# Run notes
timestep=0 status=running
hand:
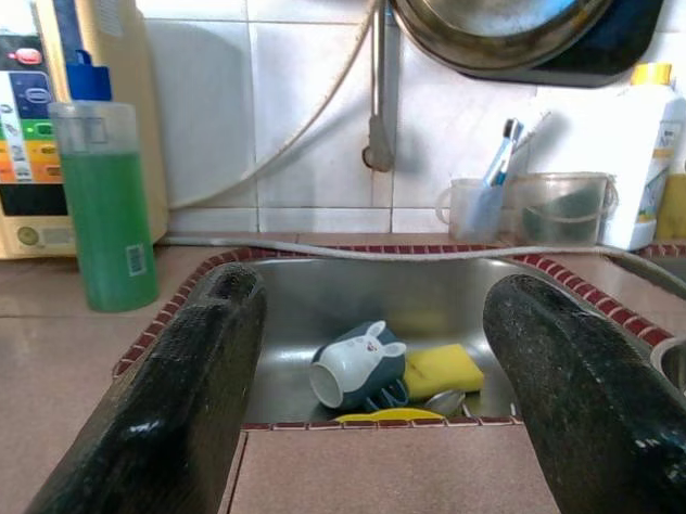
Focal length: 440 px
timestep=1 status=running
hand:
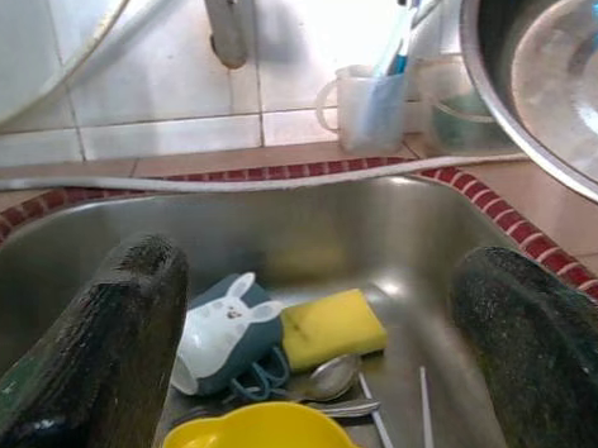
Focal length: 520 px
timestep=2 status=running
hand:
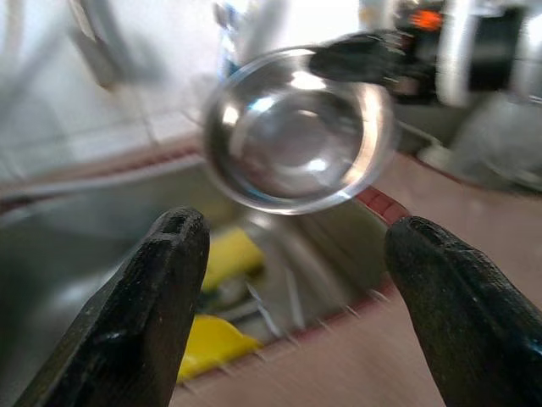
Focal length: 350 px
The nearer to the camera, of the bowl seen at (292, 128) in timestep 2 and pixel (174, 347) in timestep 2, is pixel (174, 347) in timestep 2.
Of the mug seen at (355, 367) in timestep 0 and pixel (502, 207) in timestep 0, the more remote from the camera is pixel (502, 207) in timestep 0.
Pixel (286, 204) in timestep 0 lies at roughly 0.62m from the camera.
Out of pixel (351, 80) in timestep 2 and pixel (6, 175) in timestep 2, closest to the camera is pixel (351, 80) in timestep 2.
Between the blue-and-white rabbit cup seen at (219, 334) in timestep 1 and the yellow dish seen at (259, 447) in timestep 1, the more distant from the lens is the blue-and-white rabbit cup.
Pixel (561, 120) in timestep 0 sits 0.61m from the camera.
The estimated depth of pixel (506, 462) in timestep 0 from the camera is 0.22m.
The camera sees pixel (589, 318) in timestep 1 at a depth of 0.07m.
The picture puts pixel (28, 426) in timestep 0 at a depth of 0.24m.
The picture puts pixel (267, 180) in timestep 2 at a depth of 0.26m.
